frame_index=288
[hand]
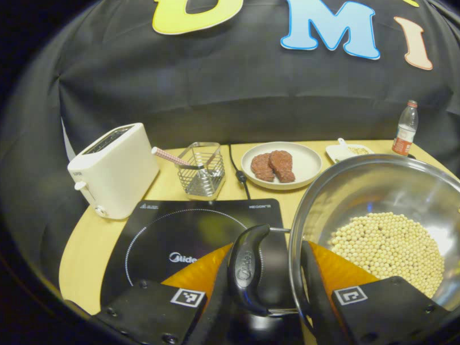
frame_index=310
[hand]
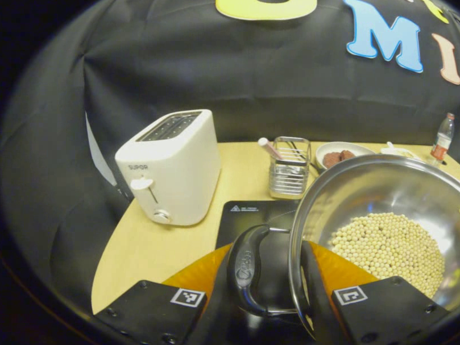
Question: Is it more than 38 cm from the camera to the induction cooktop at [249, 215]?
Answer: no

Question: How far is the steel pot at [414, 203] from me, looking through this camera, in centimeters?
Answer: 15.7 cm

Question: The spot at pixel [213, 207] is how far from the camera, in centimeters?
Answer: 37.2 cm

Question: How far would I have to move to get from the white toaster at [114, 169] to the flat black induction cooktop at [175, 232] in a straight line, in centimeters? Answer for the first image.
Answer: 20.6 cm

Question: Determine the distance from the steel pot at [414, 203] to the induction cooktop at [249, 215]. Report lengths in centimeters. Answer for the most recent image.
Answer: 26.0 cm

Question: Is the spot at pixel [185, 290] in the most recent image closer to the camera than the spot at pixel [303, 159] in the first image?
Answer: yes

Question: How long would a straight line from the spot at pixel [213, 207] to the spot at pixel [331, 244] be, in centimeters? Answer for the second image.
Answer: 25.1 cm

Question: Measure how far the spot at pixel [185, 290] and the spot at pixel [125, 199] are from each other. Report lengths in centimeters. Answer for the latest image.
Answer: 73.1 cm

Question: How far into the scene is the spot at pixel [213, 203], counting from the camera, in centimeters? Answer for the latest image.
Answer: 38.1 cm

